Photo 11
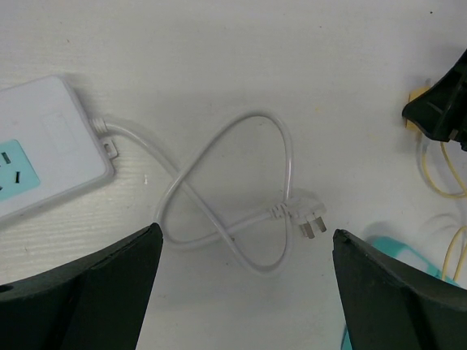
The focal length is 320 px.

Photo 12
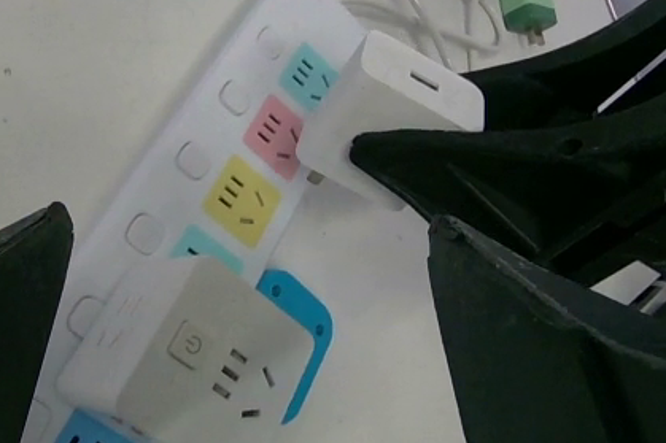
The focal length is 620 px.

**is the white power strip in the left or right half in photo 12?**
Left

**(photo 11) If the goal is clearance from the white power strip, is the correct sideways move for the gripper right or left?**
Right

